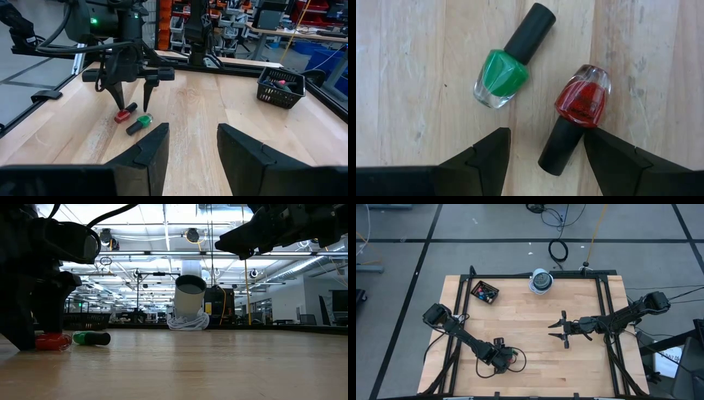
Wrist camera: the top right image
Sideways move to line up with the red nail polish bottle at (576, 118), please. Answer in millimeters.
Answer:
right by 12
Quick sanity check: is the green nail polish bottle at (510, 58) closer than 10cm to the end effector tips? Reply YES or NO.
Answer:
YES
